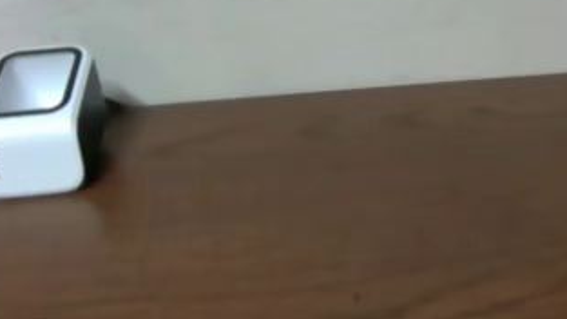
- Which object has the greater depth, the spot at pixel (53, 318) or the spot at pixel (67, 62)?
- Between the spot at pixel (67, 62) and the spot at pixel (53, 318), the one that lies farther from the camera is the spot at pixel (67, 62).
- camera to the spot at pixel (209, 229) distance pls
- The photo places the spot at pixel (209, 229) at a depth of 43.4 cm.
- Can you tell how far the spot at pixel (105, 203) is from the camera?
- From where the picture was taken, the spot at pixel (105, 203) is about 47.9 cm away.
- Less than 20 cm from the camera: is that where the spot at pixel (522, 265) is? Answer yes or no.
- No.
- what depth is the spot at pixel (553, 69) at
- The scene depth at the spot at pixel (553, 69) is 60.7 cm.
- What is the distance between the camera and the spot at pixel (529, 80)?
- The distance from the camera to the spot at pixel (529, 80) comes out to 60.0 cm.
- Give me the direct distance from the spot at pixel (553, 69) to the spot at pixel (105, 203).
- The segment joining the spot at pixel (553, 69) and the spot at pixel (105, 203) has a length of 46.8 cm.
